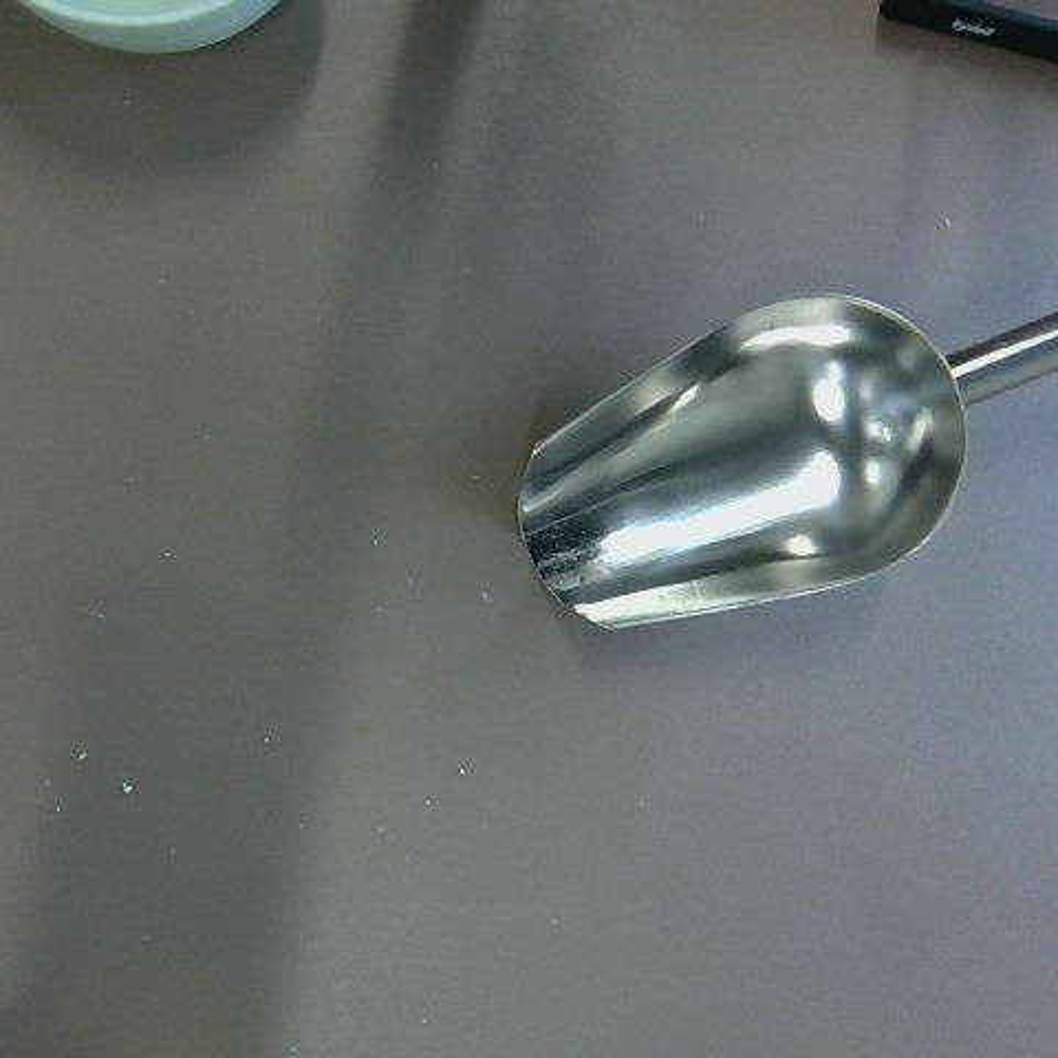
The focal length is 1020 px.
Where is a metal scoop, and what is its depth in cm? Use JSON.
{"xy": [781, 461], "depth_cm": 34.8}
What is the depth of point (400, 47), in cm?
38.1
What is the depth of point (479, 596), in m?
0.366
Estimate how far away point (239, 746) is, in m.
0.359
